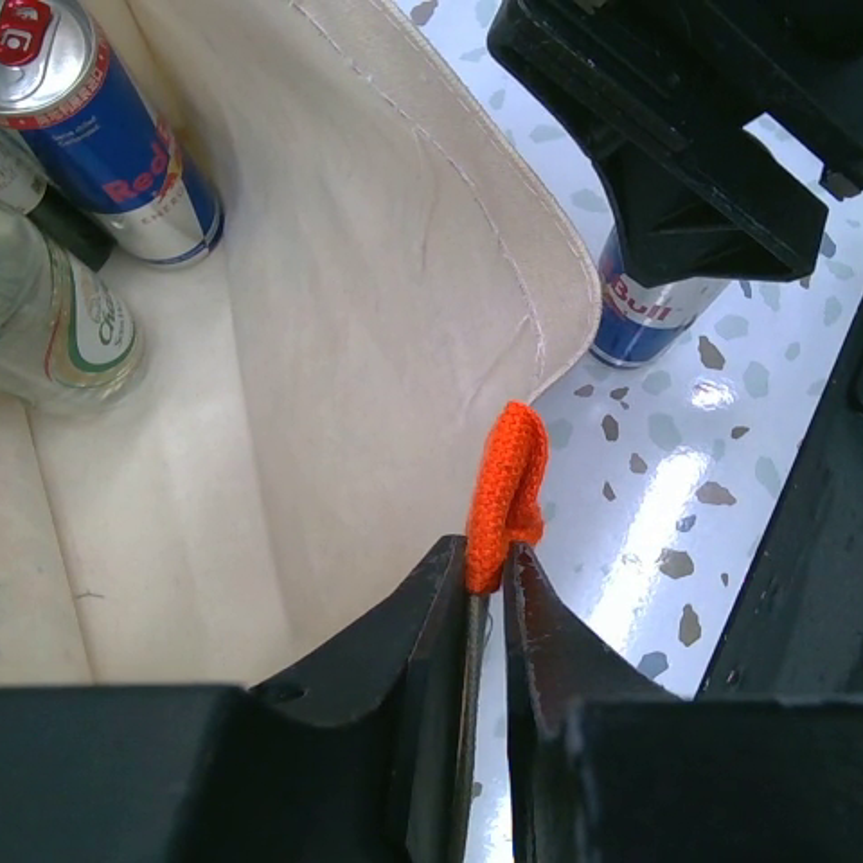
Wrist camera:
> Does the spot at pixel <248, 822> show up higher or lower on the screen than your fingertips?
In the camera image, the spot at pixel <248, 822> appears lower than the fingertips.
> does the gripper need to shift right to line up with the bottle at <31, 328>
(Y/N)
N.
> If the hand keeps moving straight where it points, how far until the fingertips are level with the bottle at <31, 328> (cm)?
Roughly 12.0 cm ahead of the tips.
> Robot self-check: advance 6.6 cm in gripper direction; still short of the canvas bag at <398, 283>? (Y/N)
Y.
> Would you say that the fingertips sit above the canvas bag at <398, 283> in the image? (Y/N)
N.
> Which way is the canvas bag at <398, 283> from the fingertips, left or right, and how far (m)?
Roughly 0.032 m to the left.
